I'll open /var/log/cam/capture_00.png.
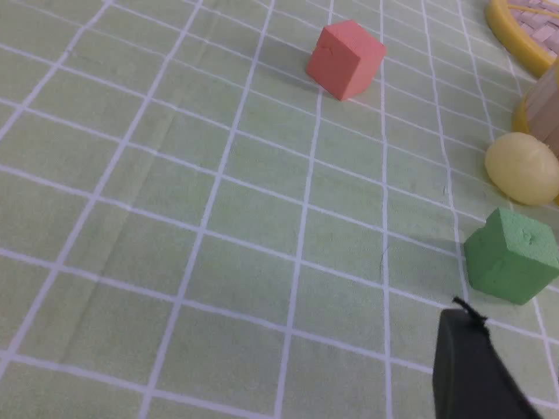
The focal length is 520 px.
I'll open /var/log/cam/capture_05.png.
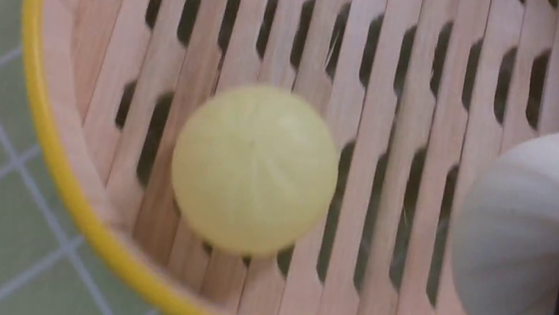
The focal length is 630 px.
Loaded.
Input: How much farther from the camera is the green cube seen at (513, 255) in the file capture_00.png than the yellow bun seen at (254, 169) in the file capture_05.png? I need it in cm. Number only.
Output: 7.0
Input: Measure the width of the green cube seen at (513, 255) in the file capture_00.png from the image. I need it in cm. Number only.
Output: 5.2
